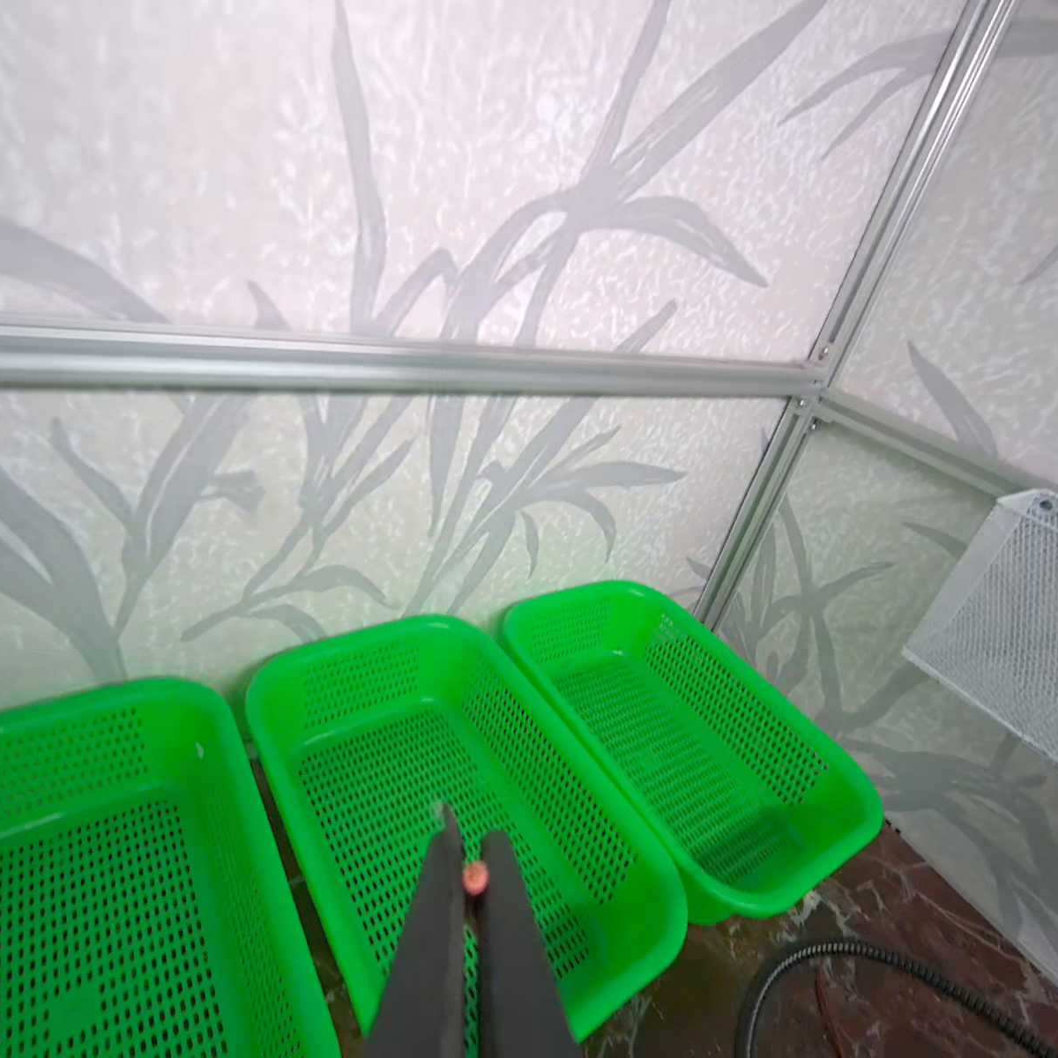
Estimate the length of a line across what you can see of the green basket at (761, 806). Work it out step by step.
True span ≈ 38.0 cm
Opposite edges: (599, 583), (807, 890)
Span in pixels = √((807 − 599)² + (890 − 583)²) = 371 px
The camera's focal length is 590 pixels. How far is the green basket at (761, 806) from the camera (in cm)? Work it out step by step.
Distance = focal length × true span / span in pixels = 590 × 38.0 / 371 = 60.4 cm
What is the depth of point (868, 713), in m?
0.77
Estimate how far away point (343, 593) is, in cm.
60.7
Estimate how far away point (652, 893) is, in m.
0.47
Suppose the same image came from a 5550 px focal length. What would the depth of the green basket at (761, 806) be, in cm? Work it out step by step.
Distance = focal length × true span / span in pixels = 5550 × 38.0 / 371 = 568.5 cm
